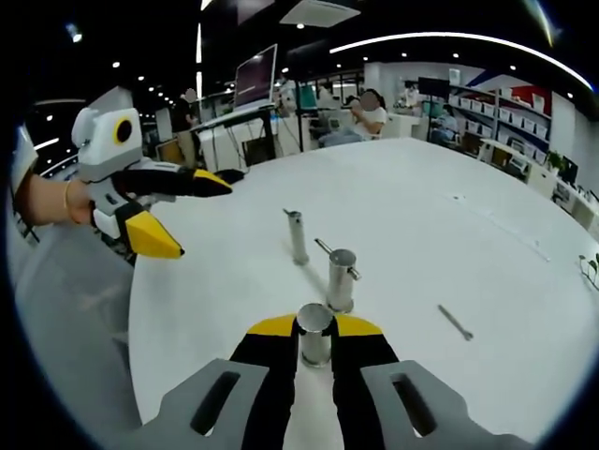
Tell me the distance between the camera and the loose cotter pin at pixel <456, 322>. I need it in centimeters. Number only. 13.7
How far off is the table at pixel <421, 216> from whoever took this picture? I need it in centimeters. Number only. 28.7
Find the distance between the surface at <412, 152> and the camera. I need it in centimeters. Number only. 62.5
